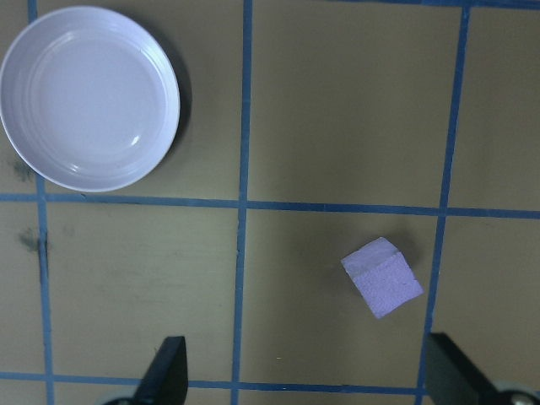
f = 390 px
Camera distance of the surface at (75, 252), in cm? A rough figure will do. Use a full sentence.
The camera is separated from the surface at (75, 252) by 48 cm.

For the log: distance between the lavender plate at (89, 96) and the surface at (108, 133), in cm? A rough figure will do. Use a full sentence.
The distance from the lavender plate at (89, 96) to the surface at (108, 133) is 5 cm.

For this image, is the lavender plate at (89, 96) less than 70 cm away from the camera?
yep

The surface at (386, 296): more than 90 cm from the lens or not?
nope

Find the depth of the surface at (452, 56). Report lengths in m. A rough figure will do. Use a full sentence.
In this image, the depth of the surface at (452, 56) is roughly 0.44 m.

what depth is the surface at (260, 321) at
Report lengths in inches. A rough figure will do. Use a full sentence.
The distance from the camera to the surface at (260, 321) is 19 in.

